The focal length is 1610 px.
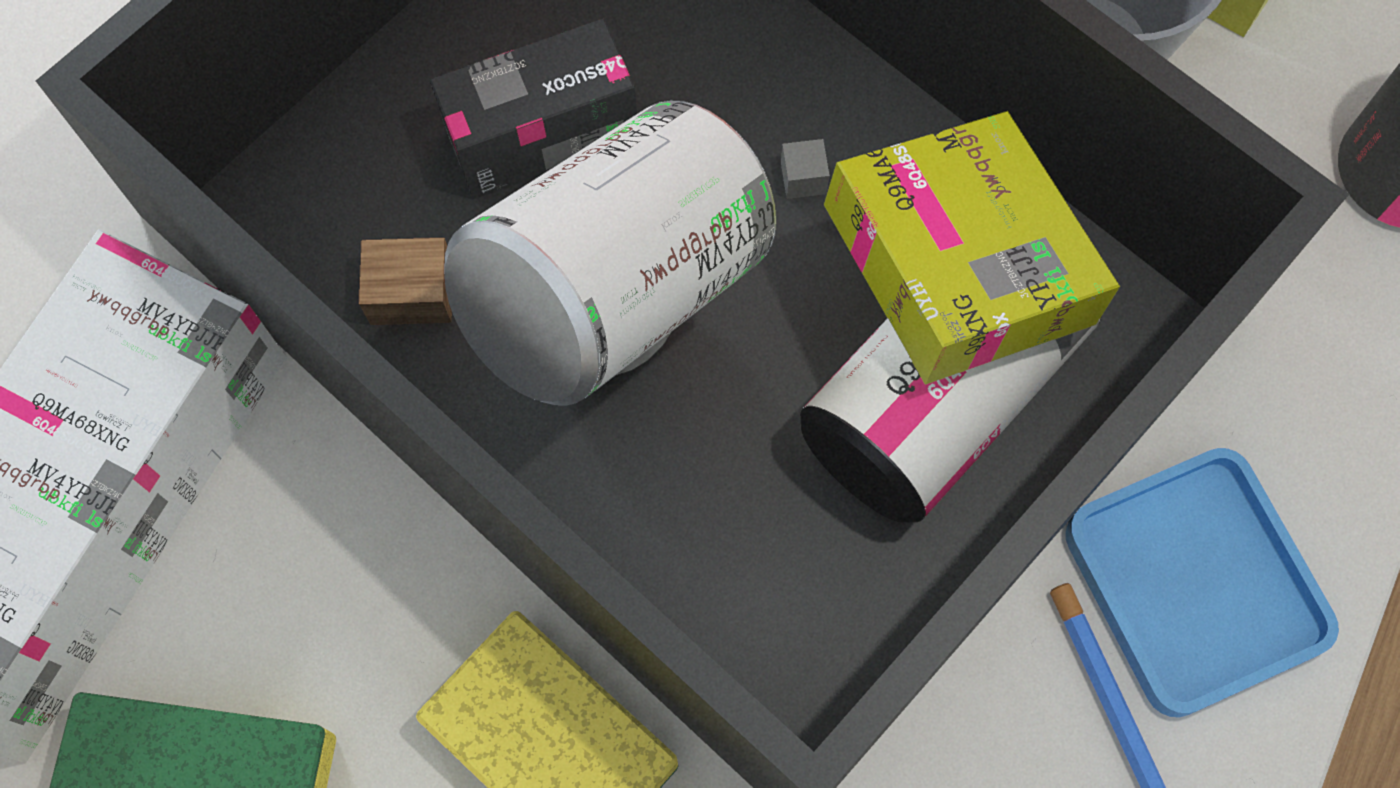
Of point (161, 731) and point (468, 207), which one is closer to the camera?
point (161, 731)

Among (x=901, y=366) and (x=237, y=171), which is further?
(x=237, y=171)

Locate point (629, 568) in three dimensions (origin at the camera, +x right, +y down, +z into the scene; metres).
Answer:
(-0.030, 0.073, 0.673)

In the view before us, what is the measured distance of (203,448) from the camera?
2.203 ft

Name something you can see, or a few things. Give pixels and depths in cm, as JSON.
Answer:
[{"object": "can", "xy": [609, 251], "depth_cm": 55.1}, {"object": "sponge", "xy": [540, 719], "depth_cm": 63.1}]

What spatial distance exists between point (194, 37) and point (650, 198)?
8.74 inches

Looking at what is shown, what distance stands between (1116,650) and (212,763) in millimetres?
365

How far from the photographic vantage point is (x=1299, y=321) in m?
0.710

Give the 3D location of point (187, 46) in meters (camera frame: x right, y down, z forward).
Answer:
(-0.209, -0.142, 0.656)

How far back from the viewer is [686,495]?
0.683m

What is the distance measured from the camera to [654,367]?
70.2 centimetres

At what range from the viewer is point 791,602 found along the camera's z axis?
66.8cm

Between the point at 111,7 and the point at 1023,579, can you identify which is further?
the point at 111,7

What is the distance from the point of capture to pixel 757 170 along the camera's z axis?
1.960ft

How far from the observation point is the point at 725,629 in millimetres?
664

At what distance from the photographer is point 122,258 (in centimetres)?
65.5

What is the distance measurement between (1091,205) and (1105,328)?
56mm

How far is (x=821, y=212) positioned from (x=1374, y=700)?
1.046 metres
